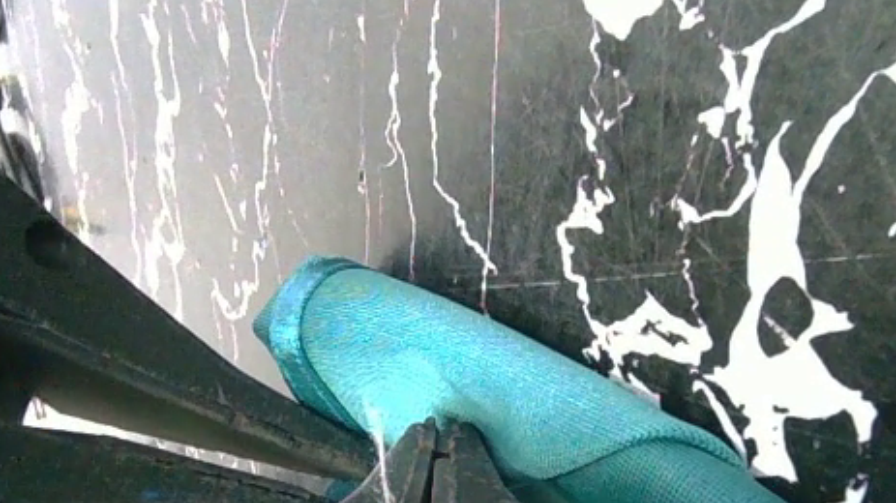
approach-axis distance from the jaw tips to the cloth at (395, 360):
0.7 centimetres
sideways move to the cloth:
0.6 centimetres to the left
